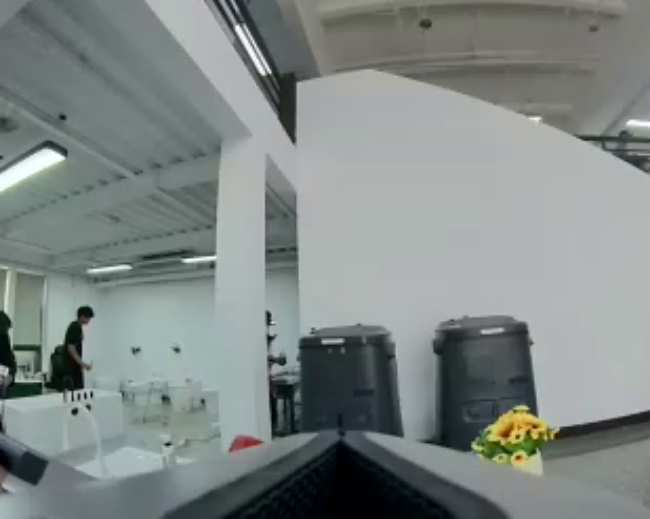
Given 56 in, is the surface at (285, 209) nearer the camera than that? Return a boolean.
false
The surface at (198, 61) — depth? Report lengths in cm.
Depth: 134.6 cm.
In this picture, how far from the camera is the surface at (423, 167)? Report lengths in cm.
Estimated at 257.4 cm.
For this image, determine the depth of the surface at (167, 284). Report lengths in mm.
Looks like 5231 mm.
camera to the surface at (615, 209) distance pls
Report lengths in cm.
214.5 cm.
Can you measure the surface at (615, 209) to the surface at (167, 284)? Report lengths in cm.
~617.2 cm
